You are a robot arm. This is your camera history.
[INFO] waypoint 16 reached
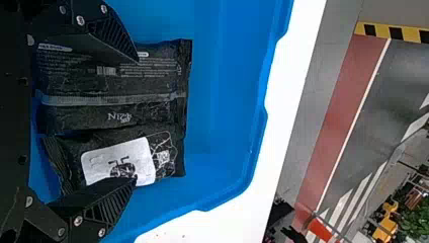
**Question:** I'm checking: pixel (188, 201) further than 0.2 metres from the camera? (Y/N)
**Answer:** Y.

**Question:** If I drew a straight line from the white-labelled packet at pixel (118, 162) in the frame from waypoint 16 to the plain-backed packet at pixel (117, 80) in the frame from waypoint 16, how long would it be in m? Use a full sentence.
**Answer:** The distance from the white-labelled packet at pixel (118, 162) in the frame from waypoint 16 to the plain-backed packet at pixel (117, 80) in the frame from waypoint 16 is 0.08 metres.

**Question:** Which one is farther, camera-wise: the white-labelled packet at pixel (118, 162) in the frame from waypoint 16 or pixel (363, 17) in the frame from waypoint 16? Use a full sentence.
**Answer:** Ranking the white-labelled packet at pixel (118, 162) in the frame from waypoint 16 and pixel (363, 17) in the frame from waypoint 16 by depth, the farther comes out as pixel (363, 17) in the frame from waypoint 16.

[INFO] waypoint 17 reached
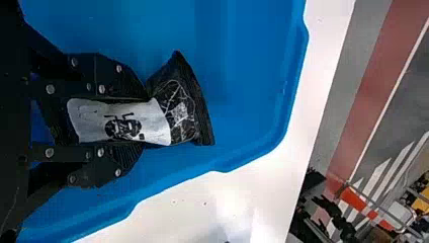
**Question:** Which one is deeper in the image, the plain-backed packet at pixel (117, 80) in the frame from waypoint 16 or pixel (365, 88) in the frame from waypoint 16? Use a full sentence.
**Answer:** Checking pixel (365, 88) in the frame from waypoint 16 against the plain-backed packet at pixel (117, 80) in the frame from waypoint 16, the farther from the camera turns out to be pixel (365, 88) in the frame from waypoint 16.

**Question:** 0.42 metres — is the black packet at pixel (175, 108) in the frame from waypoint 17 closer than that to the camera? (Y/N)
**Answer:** Y.

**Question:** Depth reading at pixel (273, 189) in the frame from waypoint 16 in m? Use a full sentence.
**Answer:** Pixel (273, 189) in the frame from waypoint 16 appears at a camera distance of 0.53 metres.

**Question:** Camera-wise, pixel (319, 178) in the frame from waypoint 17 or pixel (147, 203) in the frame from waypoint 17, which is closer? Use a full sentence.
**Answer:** Comparing how far pixel (319, 178) in the frame from waypoint 17 and pixel (147, 203) in the frame from waypoint 17 are from the camera, the nearer is pixel (147, 203) in the frame from waypoint 17.

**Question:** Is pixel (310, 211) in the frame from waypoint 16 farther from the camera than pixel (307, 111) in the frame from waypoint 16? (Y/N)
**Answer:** Y.

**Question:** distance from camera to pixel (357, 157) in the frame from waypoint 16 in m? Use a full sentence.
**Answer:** The camera sees pixel (357, 157) in the frame from waypoint 16 at a depth of 3.87 metres.

